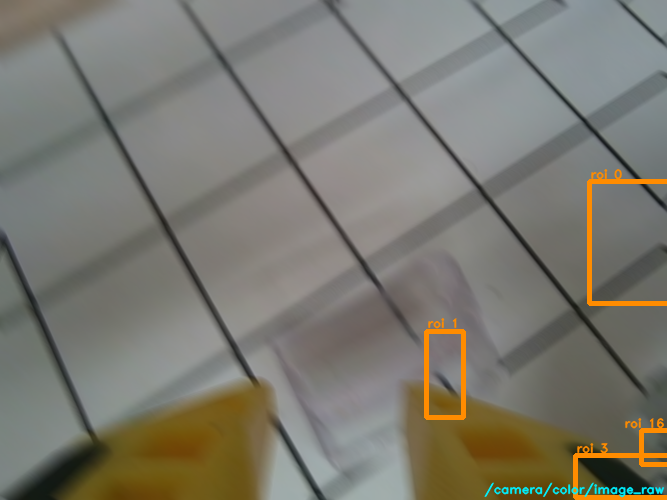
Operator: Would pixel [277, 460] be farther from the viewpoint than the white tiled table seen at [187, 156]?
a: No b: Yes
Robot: a
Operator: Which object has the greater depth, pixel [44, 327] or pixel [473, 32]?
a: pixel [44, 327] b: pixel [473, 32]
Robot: b
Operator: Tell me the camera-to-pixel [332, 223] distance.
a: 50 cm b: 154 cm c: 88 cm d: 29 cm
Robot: d
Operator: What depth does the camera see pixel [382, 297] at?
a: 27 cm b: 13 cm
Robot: a
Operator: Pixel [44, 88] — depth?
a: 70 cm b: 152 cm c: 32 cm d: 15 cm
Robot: c
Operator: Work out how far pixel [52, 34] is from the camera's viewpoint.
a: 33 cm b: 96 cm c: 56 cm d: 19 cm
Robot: a
